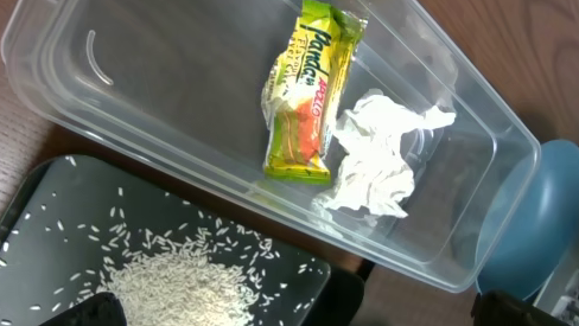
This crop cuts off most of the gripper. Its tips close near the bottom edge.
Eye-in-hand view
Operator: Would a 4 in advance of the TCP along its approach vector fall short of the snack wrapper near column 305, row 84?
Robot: Yep.
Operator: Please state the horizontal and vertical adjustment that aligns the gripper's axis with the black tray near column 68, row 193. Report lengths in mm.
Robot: Left by 141 mm, down by 42 mm.
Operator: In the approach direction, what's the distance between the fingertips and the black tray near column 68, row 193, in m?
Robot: 0.137 m.
